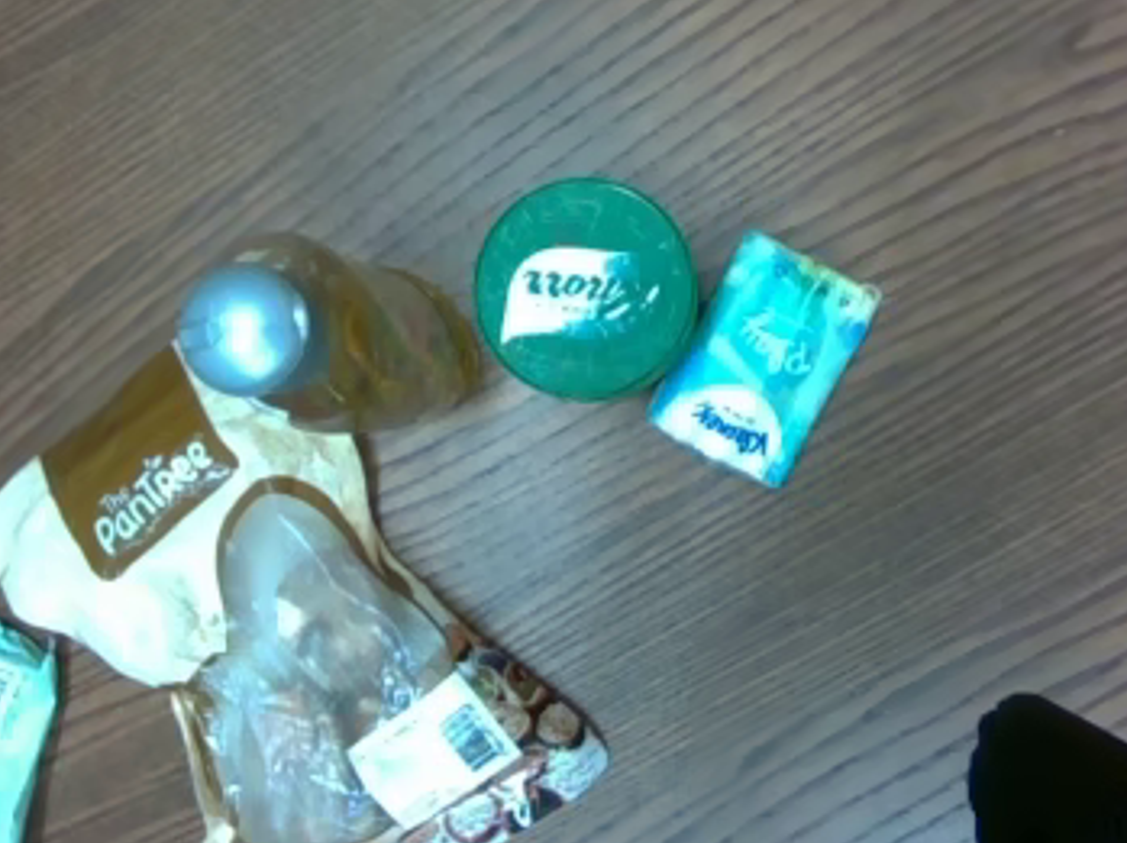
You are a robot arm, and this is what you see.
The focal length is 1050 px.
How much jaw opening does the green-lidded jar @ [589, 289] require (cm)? about 6.3 cm
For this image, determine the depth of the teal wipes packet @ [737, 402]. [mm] about 352 mm
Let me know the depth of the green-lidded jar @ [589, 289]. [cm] about 29.9 cm
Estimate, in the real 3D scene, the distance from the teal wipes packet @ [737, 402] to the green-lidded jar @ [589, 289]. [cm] about 8.5 cm
